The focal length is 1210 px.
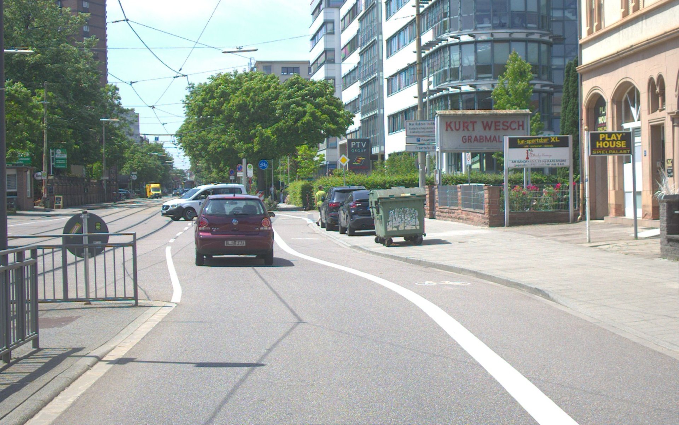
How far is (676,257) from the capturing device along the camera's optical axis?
842 inches

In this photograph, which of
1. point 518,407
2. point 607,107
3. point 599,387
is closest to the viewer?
point 518,407

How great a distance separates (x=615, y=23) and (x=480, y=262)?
15.6 metres

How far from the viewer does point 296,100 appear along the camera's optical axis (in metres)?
78.1

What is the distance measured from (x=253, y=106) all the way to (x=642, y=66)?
4732 cm

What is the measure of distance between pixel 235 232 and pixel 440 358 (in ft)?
45.1

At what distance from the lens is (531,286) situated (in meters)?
18.4

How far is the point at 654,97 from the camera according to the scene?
32390 mm

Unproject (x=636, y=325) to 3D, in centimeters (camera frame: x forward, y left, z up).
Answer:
(1348, -333, -130)

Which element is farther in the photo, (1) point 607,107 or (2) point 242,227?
(1) point 607,107

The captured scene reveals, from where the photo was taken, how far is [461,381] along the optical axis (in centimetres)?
939

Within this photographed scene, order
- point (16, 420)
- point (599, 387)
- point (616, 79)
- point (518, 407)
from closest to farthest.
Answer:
1. point (16, 420)
2. point (518, 407)
3. point (599, 387)
4. point (616, 79)

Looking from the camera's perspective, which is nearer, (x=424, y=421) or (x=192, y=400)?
(x=424, y=421)

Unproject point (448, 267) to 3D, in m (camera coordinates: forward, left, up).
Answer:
(23.95, -2.19, -1.16)

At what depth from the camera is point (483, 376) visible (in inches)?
383

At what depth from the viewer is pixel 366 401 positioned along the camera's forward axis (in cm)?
855

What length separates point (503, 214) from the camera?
3922 centimetres

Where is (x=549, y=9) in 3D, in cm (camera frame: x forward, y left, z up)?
(7510, -1313, 1225)

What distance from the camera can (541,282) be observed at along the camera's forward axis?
18418 millimetres

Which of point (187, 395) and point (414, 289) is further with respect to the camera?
point (414, 289)

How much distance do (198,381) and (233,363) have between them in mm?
1069

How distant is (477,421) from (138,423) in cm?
218

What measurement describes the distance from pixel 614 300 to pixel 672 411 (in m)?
7.99
